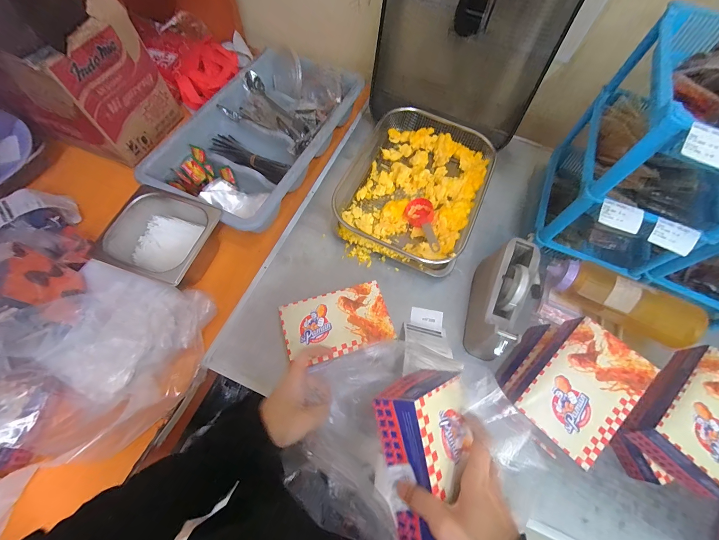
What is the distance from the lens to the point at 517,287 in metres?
0.502

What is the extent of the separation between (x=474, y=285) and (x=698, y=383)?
33.2 cm

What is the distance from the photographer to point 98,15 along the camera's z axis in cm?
52.4

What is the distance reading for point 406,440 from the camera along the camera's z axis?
0.996 feet

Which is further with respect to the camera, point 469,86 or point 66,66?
point 469,86

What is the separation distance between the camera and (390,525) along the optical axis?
1.019 ft

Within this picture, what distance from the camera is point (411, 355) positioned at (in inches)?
19.57

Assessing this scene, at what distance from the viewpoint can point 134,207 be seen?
575mm

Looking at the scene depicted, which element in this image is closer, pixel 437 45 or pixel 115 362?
pixel 115 362

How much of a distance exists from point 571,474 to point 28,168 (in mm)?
1223

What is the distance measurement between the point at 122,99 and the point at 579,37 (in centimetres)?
95.6

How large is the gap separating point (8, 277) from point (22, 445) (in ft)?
0.831

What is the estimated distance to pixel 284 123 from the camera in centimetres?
70.9

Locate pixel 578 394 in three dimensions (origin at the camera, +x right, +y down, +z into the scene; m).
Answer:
(0.294, 0.168, 0.414)

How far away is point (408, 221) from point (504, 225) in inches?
8.67

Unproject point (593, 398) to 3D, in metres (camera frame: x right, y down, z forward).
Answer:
(0.313, 0.171, 0.411)

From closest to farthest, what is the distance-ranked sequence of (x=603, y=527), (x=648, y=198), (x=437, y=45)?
(x=603, y=527) → (x=648, y=198) → (x=437, y=45)

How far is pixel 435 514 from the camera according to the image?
0.270 m

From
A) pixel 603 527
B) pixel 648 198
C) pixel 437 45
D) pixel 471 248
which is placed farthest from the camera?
pixel 437 45

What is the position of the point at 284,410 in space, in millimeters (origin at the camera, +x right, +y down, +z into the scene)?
(-84, 158, 346)

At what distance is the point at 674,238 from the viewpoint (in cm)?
45.6

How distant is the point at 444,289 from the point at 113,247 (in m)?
0.628
